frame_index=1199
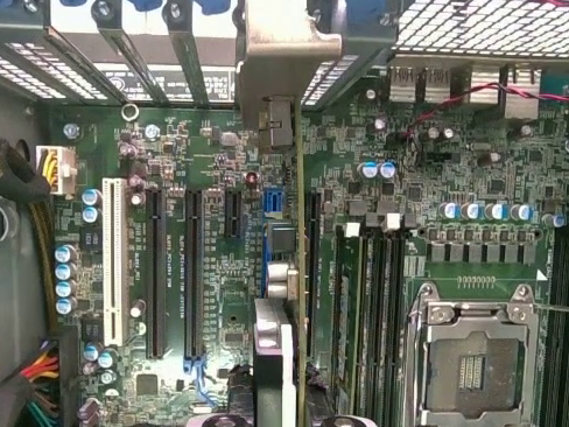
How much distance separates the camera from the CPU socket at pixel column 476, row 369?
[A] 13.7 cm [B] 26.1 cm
B
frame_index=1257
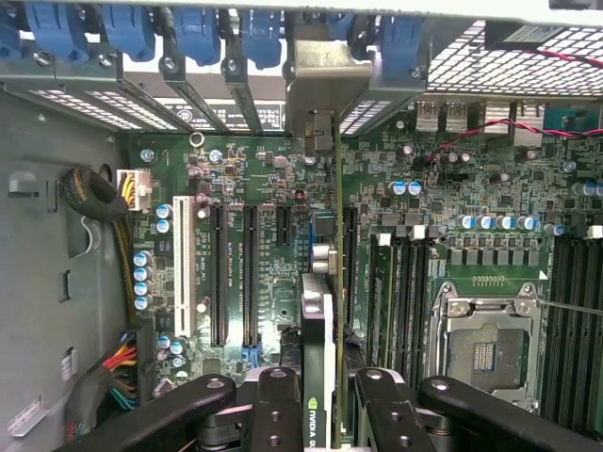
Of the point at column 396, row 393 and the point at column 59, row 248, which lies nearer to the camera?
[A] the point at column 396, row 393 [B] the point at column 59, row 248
A
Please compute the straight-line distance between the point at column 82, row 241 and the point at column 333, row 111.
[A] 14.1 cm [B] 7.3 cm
A
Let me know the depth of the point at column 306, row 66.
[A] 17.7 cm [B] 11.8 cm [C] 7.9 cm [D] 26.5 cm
B
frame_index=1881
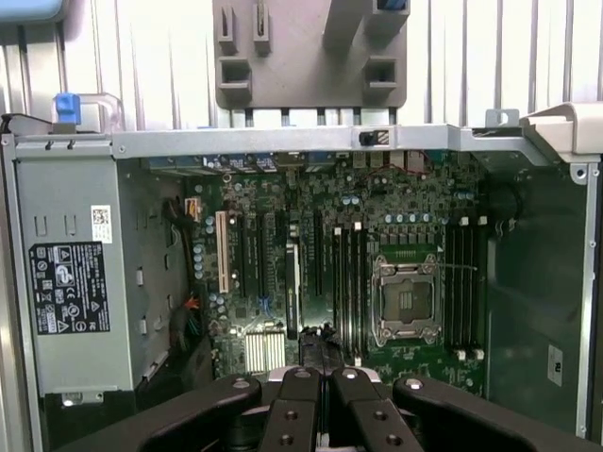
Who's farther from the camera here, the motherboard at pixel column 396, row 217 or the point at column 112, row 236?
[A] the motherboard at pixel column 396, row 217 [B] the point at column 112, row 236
A
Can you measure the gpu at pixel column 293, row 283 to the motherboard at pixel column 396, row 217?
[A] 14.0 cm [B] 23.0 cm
A
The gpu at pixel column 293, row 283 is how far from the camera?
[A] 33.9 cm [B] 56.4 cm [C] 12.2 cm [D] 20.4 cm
A
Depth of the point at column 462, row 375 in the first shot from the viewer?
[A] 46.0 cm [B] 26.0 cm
B
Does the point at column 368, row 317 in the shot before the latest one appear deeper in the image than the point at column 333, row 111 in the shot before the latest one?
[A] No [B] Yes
B
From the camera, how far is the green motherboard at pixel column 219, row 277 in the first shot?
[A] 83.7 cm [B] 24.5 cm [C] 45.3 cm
B
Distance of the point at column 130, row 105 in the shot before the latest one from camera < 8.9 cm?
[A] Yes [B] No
B
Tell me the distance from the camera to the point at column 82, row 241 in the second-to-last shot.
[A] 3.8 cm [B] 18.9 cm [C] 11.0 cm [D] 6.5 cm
B
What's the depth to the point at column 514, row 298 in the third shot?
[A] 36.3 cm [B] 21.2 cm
A
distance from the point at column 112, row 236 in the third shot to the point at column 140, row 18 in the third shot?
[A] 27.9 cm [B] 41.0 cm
A
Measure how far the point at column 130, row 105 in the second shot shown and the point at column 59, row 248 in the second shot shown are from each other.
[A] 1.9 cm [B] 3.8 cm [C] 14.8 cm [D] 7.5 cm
D
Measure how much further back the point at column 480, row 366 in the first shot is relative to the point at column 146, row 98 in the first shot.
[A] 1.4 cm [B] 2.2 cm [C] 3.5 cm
C
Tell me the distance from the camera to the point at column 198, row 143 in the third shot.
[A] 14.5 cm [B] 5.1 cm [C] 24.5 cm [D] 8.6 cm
C
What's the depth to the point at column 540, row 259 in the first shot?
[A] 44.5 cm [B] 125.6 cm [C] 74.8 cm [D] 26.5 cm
D
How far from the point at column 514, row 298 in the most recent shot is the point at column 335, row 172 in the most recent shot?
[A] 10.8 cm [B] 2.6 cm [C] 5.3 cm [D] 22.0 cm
D
